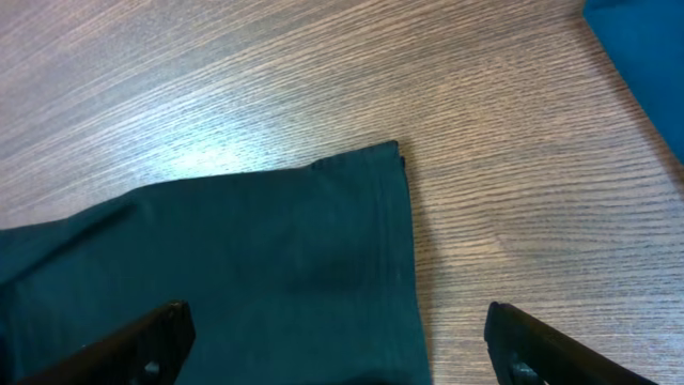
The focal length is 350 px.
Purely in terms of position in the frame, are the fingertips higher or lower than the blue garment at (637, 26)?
lower
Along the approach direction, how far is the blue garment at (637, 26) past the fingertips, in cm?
8.4 centimetres
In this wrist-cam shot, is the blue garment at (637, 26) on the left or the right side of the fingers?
right
